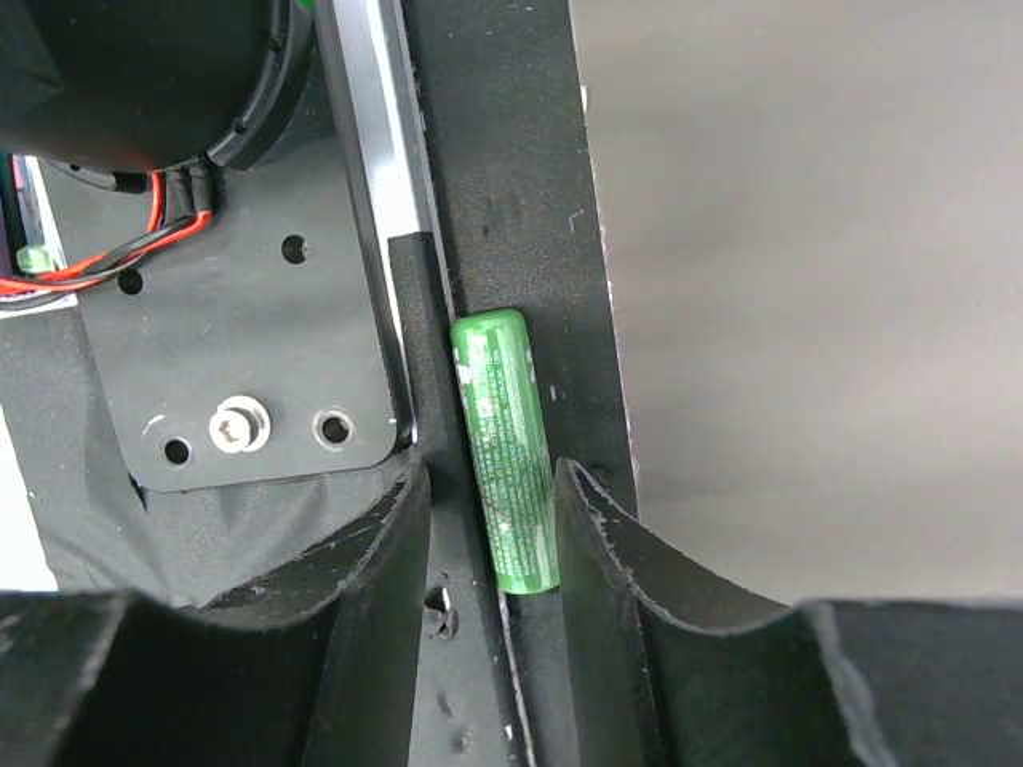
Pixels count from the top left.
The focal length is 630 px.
### Longest visible extent of the green capsule-shaped tube (cm)? Just the number.
6.9

### Find the real distance, not the image one, between the black mounting plate seen at (240, 320) and the green capsule-shaped tube seen at (504, 464). Measure in cm. Just the number.
6.7

### How broad is the green capsule-shaped tube (cm)? Just the number.
1.8

